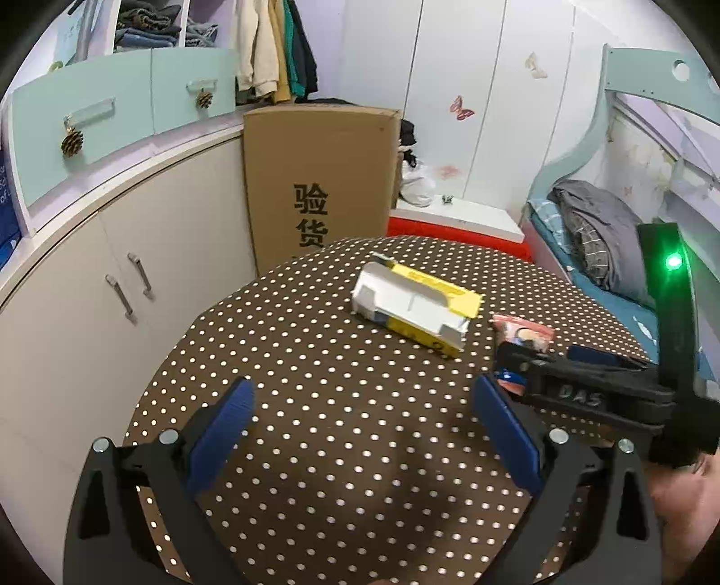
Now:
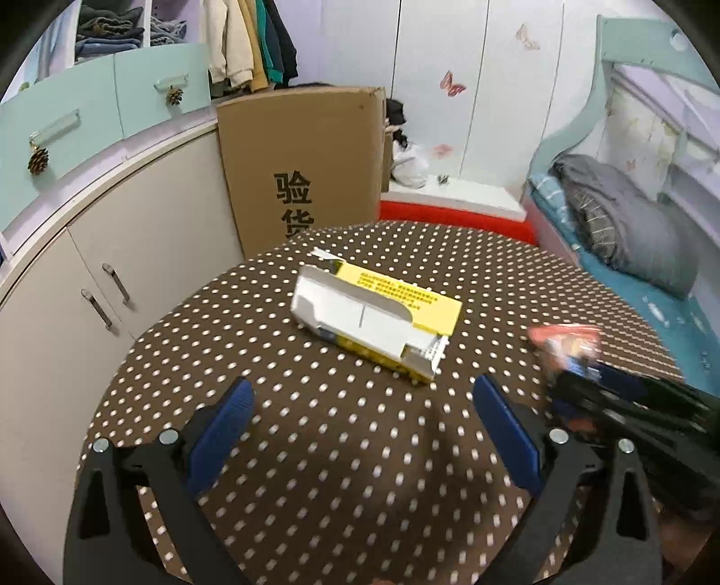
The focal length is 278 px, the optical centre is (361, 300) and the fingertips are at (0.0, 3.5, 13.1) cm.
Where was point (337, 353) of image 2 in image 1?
[385, 333]
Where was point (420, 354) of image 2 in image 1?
[453, 331]
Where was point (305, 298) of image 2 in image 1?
[368, 287]
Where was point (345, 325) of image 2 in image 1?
[398, 309]
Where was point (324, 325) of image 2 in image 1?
[380, 309]
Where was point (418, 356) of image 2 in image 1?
[453, 332]
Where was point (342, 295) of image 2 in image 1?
[397, 286]
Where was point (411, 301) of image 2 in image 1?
[447, 293]
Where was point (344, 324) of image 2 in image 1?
[396, 308]
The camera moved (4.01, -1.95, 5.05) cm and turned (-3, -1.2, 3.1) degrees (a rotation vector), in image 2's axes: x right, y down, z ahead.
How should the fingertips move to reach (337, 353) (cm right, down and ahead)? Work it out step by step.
Same point in image 1: (385, 333)
Lens distortion: small
Without the rotation = (385, 333) rotated by (3, 1.2, -3.1) degrees = (392, 317)
Shift in x = 392 - 337 = 55 px
Pixels from centre = 392 - 361 = 31 px
Depth = (focal length * move right - pixels from centre * move ahead) / shift = (278 * 4.01 - 31 * 5.05) / 55 = (1114.78 - 156.55) / 55 = 958.23 / 55 = 17.4 cm
Right of the camera = (x - centre x) * depth / focal length = (337 - 361) * 17.4 / 278 = -1.5 cm
Down from the camera = (y - centre y) * depth / focal length = (353 - 300) * 17.4 / 278 = 3.3 cm
From the fingertips = (right, down, depth) - fingertips = (-1.5, 3.3, 17.4) - (0.0, 3.5, 13.1) = (-1.5, -0.2, 4.3) cm
Between the fingers? no
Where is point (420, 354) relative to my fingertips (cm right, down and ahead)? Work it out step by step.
Same point in image 1: (453, 331)
Lens distortion: small
Without the rotation = (453, 331) rotated by (3, 1.2, -3.1) degrees = (460, 311)
Shift in y = 311 - 354 = -43 px
Pixels from centre = 311 - 300 = 11 px
Depth = (focal length * move down - pixels from centre * move ahead) / shift = (278 * (-1.95) - 11 * 5.05) / (-43) = (-542.1 - 55.55) / (-43) = -597.65 / (-43) = 13.9 cm
Right of the camera = (x - centre x) * depth / focal length = (420 - 361) * 13.9 / 278 = 3.0 cm
Down from the camera = (y - centre y) * depth / focal length = (354 - 300) * 13.9 / 278 = 2.7 cm
From the fingertips = (right, down, depth) - fingertips = (3.0, 2.7, 13.9) - (0.0, 3.5, 13.1) = (3.0, -0.8, 0.8) cm
Between the fingers? maybe
